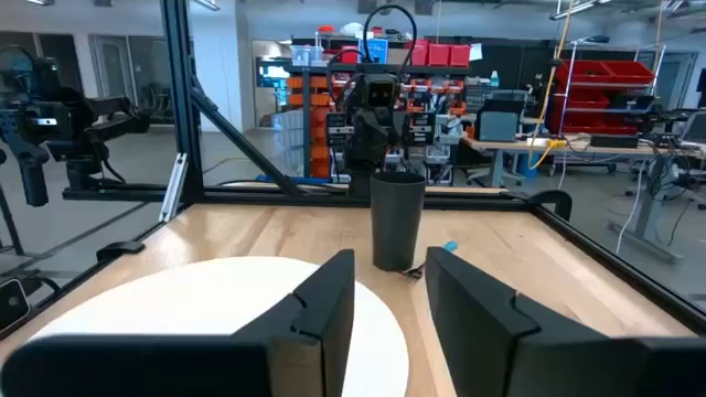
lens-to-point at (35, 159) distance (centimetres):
64.6
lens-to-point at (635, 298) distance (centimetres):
44.5
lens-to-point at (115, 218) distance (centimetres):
282.6
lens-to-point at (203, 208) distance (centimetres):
72.6
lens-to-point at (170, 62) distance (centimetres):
67.3
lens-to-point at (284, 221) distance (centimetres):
67.4
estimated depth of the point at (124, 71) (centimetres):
481.9
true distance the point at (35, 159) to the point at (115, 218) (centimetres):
256.0
